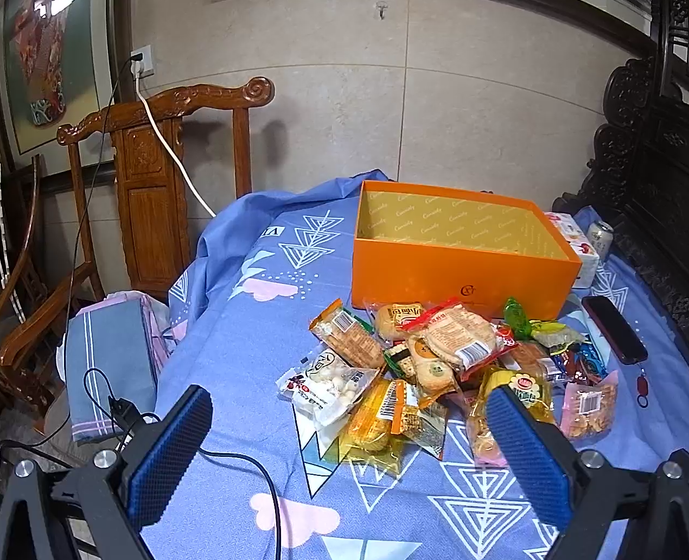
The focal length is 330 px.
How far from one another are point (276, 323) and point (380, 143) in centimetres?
48.7

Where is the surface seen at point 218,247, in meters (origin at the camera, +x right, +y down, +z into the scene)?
(-0.249, -0.066, 0.626)

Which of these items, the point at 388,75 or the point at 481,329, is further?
the point at 388,75

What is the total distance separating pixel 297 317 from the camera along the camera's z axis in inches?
18.61

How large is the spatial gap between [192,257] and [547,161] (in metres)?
0.899

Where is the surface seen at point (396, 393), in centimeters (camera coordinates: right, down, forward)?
(5.2, 11.1, 31.4)

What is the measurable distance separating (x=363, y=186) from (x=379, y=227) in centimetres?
10.1

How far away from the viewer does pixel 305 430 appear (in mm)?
332

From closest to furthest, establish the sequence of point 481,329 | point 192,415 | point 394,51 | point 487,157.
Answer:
point 192,415, point 481,329, point 394,51, point 487,157

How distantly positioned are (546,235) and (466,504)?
0.458 metres

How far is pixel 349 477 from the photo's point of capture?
0.945 feet

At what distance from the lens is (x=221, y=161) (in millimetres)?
788

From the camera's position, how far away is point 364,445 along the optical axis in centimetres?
29.3

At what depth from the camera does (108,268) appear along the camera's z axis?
3.517ft

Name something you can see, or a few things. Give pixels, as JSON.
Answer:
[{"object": "black cable", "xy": [277, 517]}]

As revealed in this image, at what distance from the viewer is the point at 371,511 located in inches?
9.95

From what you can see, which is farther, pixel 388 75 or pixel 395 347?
pixel 388 75

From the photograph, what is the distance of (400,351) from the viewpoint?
0.370 metres
